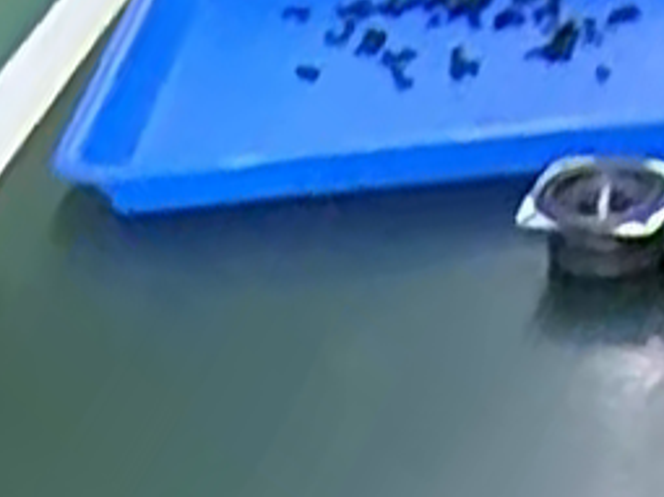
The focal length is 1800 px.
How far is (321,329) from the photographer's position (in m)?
0.70

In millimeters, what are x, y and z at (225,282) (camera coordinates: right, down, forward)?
(-43, 14, 729)

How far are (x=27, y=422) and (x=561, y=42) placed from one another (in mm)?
292

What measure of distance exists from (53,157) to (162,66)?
103mm

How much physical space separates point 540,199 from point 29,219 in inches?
9.29

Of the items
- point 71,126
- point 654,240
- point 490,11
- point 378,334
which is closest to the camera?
point 654,240

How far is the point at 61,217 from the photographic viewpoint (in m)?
0.76

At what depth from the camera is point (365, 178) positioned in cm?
69.8

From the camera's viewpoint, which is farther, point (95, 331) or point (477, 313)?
point (95, 331)

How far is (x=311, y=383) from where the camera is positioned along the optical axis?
2.333 ft

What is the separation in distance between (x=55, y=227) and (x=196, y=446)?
111 mm

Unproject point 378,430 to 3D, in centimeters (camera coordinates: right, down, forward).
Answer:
(1.8, 7.1, 69.9)

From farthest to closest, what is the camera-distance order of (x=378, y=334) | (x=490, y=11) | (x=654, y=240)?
(x=490, y=11), (x=378, y=334), (x=654, y=240)

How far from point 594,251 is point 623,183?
0.03m

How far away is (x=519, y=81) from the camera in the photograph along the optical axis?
2.601ft

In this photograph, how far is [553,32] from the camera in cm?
82.8

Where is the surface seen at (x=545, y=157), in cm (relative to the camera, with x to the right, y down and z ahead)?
(8.1, -3.4, 67.9)

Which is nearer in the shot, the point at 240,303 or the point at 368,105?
the point at 240,303

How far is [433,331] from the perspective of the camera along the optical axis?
677mm

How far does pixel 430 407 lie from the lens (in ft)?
2.24

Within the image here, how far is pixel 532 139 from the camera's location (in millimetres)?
687

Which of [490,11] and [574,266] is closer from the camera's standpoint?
[574,266]

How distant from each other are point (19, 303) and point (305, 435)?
141mm
